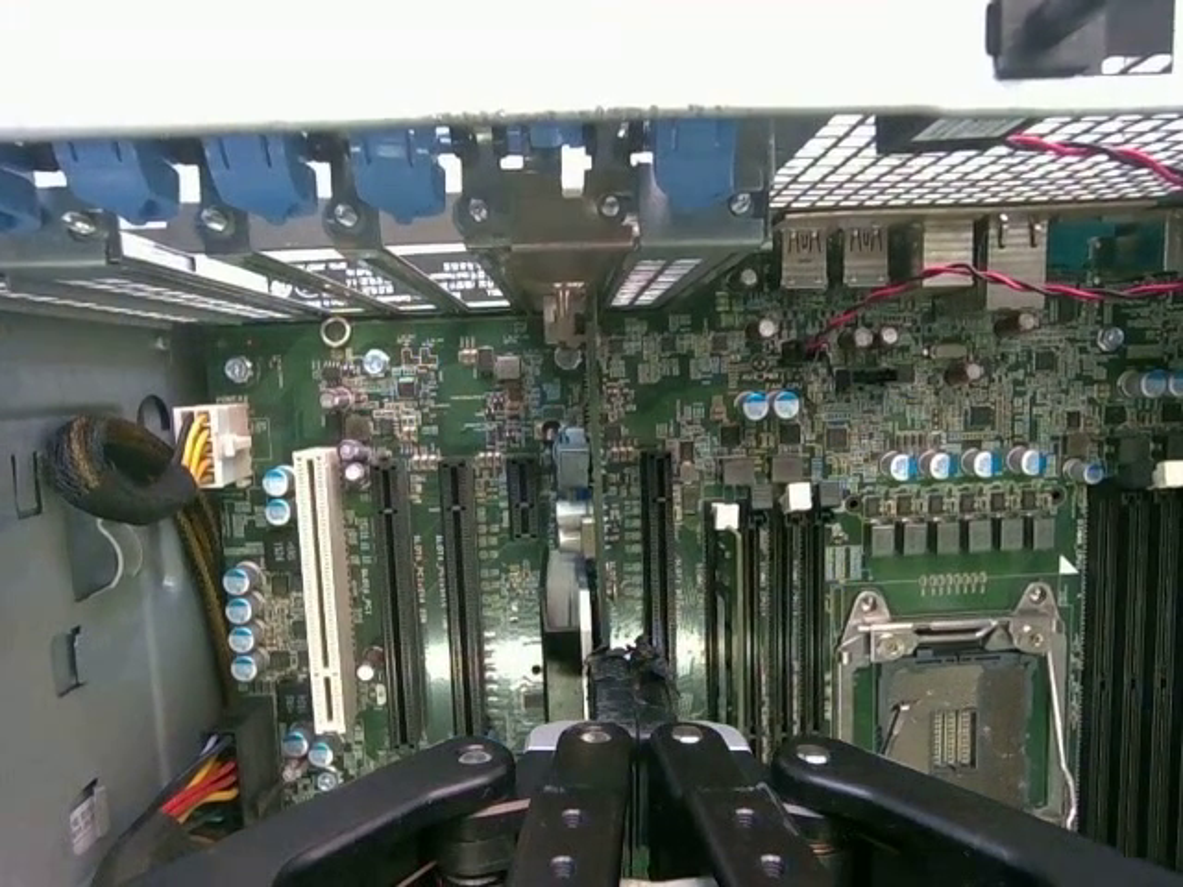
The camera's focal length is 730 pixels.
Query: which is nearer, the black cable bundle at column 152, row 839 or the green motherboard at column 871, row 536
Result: black cable bundle
